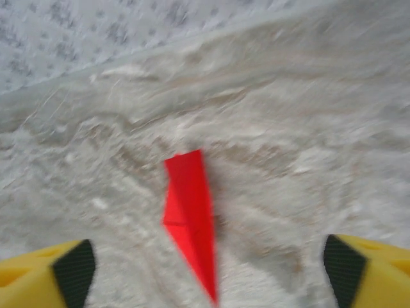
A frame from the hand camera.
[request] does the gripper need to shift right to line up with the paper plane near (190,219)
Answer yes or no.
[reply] No
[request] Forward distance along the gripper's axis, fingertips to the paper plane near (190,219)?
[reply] 18.6 cm
